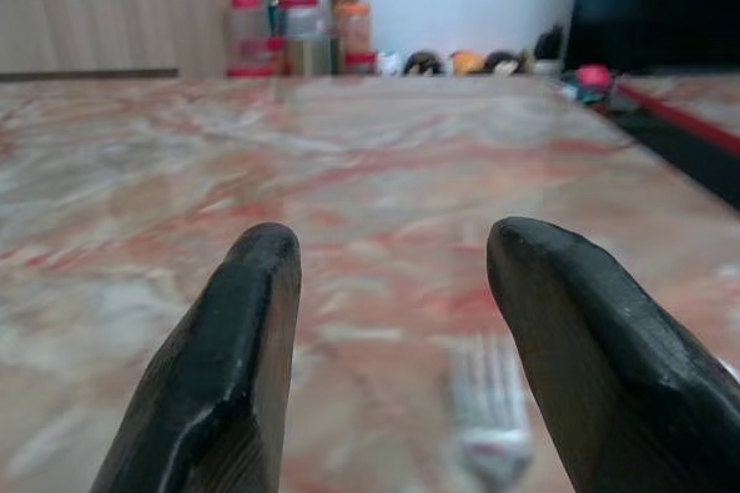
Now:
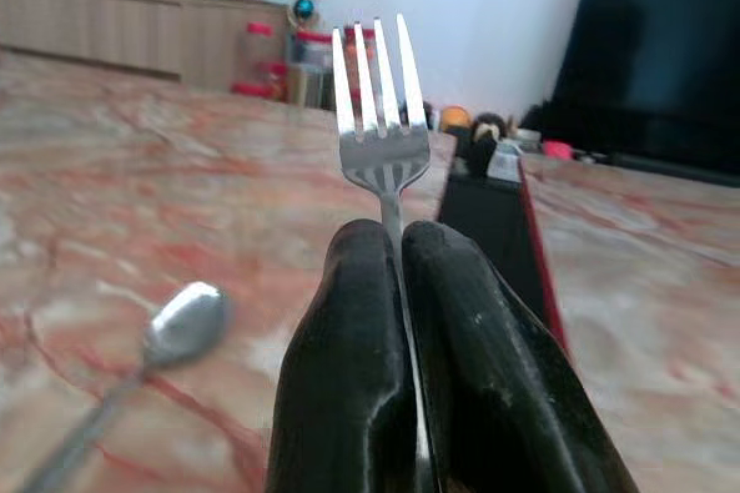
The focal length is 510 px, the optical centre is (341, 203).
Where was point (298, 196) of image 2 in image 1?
[500, 180]
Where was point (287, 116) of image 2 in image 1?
[350, 89]
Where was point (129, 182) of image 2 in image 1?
[287, 210]
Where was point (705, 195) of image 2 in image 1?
out of view
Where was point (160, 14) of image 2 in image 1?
[140, 0]
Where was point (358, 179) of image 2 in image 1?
moved
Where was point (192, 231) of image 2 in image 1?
[456, 262]
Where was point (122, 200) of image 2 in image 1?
[310, 238]
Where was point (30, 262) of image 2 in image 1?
[317, 382]
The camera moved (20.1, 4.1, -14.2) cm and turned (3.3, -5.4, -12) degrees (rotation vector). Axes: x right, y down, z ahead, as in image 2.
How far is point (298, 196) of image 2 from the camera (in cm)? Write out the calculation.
In image 1: (500, 180)
Lens distortion: small
With the camera's turn undone = (500, 180) rotated by (-3.3, 5.4, 12) degrees = (553, 249)
Shift in x = 553 - 298 = 255 px
Pixels from centre = 553 - 341 = 212 px
Depth = (focal length · move right - pixels from centre · move ahead) / shift = (510 · 20.1 - 212 · (-14.2)) / 255 = (10251 - (-3010.4)) / 255 = 13261.4 / 255 = 52.0 cm
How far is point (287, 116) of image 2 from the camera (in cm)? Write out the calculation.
In image 1: (350, 89)
Lens distortion: small
With the camera's turn undone = (350, 89) rotated by (-3.3, 5.4, 12) degrees = (418, 128)
Shift in x = 418 - 287 = 131 px
Pixels from centre = 418 - 341 = 77 px
Depth = (focal length · move right - pixels from centre · move ahead) / shift = (510 · 20.1 - 77 · (-14.2)) / 131 = (10251 - (-1093.4)) / 131 = 11344.4 / 131 = 86.6 cm
